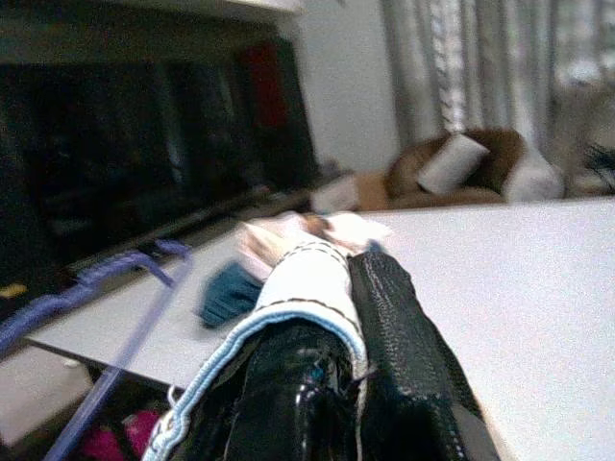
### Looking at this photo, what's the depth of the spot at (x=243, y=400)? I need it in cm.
5.7

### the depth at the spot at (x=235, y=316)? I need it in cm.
55.3

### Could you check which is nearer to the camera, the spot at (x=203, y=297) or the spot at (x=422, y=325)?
spot at (x=422, y=325)

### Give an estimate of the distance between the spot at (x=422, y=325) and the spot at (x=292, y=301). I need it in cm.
2.3

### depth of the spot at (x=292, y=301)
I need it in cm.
6.5

